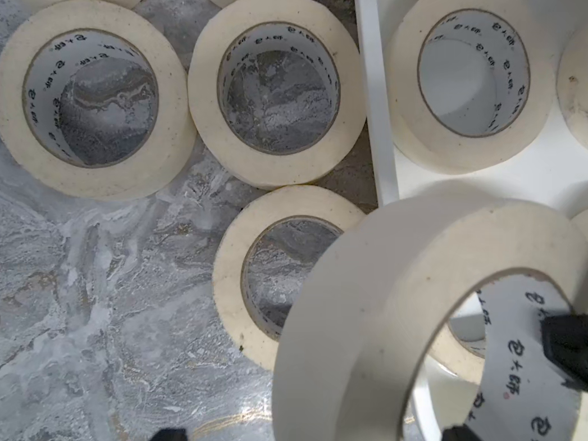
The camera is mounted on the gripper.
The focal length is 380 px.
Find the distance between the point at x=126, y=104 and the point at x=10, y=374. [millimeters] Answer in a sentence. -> From the point at x=126, y=104 to the point at x=10, y=374 it is 194 millimeters.
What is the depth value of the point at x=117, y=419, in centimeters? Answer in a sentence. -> From where the picture was taken, the point at x=117, y=419 is about 27.0 centimeters away.
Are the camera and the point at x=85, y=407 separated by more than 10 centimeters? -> yes
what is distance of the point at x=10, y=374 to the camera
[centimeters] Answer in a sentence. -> Along the camera's viewing axis, the point at x=10, y=374 is 26.8 centimeters out.
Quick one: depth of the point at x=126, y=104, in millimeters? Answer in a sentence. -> In this image, the depth of the point at x=126, y=104 is roughly 280 millimeters.
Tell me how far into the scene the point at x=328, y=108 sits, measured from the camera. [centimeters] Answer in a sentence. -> The distance between the lens and the point at x=328, y=108 is 28.4 centimeters.
